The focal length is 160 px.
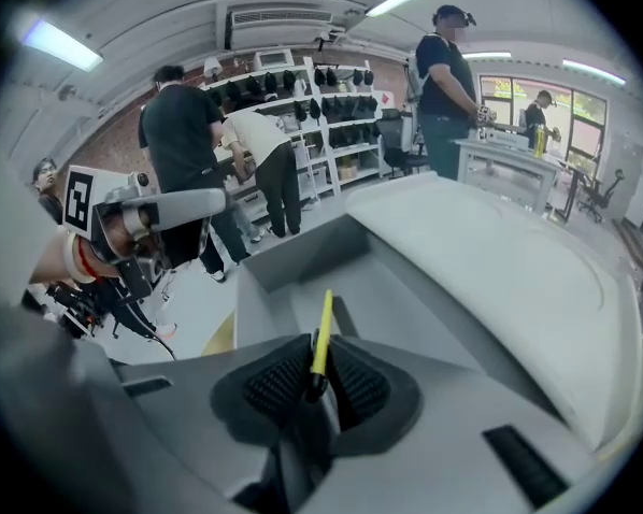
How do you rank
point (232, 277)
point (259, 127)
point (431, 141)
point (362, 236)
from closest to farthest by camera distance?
point (362, 236) < point (431, 141) < point (259, 127) < point (232, 277)

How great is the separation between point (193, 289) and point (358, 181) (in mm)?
3081

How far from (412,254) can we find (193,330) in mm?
1750

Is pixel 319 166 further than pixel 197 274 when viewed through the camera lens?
Yes

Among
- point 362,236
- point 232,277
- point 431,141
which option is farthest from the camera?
point 232,277

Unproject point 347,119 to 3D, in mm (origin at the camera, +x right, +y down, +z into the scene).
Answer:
(387, -2042, 1966)

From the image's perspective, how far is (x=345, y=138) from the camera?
82.34 inches

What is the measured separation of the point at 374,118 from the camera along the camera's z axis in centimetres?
209.4

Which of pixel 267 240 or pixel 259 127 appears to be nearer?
pixel 259 127

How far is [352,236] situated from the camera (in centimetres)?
19.7

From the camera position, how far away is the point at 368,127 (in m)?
2.136

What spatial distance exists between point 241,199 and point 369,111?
235.5 centimetres

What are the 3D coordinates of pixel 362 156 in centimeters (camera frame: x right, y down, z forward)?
(80.1, -195.7, 279.7)

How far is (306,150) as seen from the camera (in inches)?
72.58

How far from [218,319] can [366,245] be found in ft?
4.895

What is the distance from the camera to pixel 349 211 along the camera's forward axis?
0.525ft

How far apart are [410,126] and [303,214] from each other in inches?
64.54

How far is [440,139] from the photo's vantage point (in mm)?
833

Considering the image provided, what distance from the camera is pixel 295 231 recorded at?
187.4 centimetres

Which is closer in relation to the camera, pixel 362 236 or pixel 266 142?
pixel 362 236

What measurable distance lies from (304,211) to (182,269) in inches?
77.12

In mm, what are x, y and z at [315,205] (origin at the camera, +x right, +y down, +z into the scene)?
(-87, -744, 2292)

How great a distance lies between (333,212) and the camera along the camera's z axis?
6.844 ft
